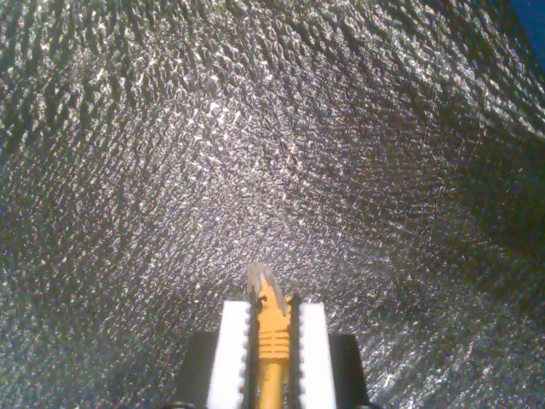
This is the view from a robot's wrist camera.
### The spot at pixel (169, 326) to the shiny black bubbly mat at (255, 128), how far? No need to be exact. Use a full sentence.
As the crow flies, the spot at pixel (169, 326) to the shiny black bubbly mat at (255, 128) is 15 cm.

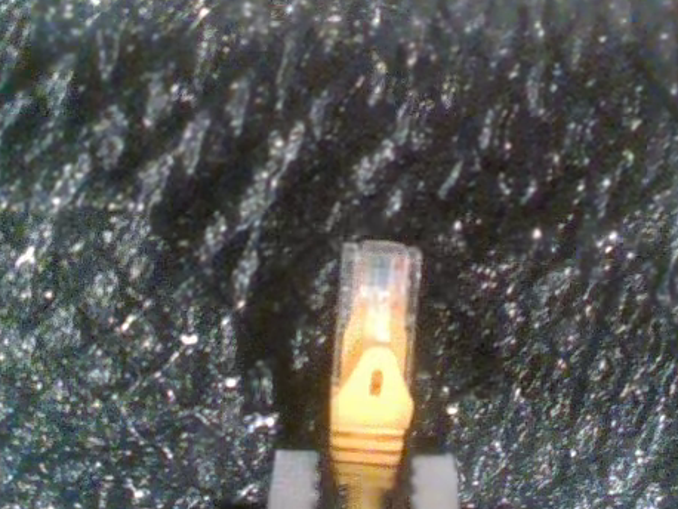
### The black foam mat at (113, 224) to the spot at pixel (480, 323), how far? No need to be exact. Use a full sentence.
As the crow flies, the black foam mat at (113, 224) to the spot at pixel (480, 323) is 6 cm.

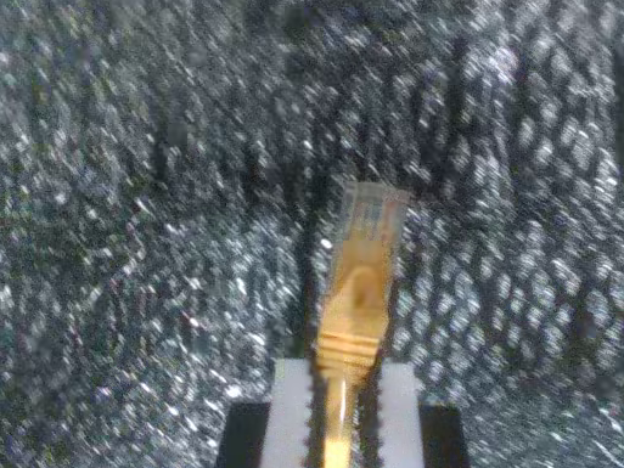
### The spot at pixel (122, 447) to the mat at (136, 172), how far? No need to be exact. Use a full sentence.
As the crow flies, the spot at pixel (122, 447) to the mat at (136, 172) is 9 cm.

